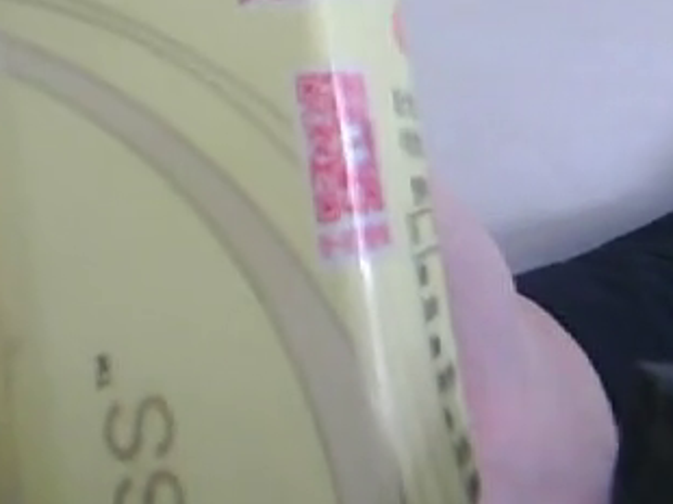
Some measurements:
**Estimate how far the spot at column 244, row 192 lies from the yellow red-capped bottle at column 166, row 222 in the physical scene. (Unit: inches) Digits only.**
0.3

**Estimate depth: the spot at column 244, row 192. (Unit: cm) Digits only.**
8.8

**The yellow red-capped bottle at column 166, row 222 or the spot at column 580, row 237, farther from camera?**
spot at column 580, row 237

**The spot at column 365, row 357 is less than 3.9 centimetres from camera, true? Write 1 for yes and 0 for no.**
0

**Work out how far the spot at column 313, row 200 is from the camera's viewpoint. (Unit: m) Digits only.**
0.090

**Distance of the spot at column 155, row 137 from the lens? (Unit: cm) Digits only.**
8.6

